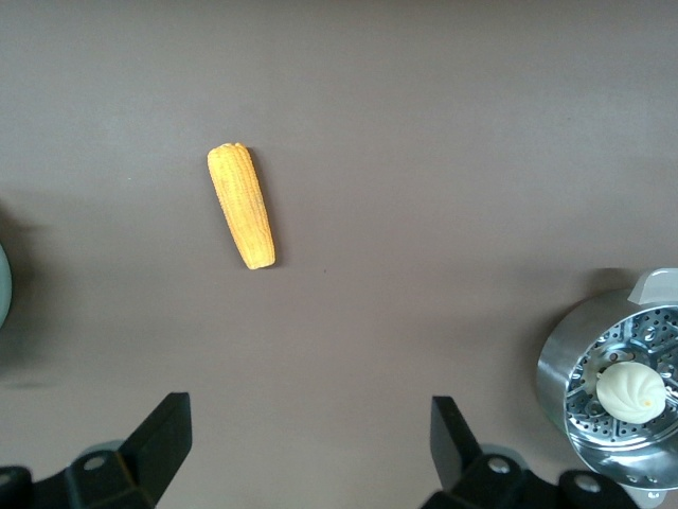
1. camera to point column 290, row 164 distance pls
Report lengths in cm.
Around 52.1 centimeters
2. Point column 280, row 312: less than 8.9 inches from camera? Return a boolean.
False
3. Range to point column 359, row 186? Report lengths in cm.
Around 52.4 centimeters
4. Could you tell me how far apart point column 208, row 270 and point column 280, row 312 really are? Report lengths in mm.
Around 111 millimeters
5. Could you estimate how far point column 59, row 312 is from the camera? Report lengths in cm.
Around 56.6 centimeters
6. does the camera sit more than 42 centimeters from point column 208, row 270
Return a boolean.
True
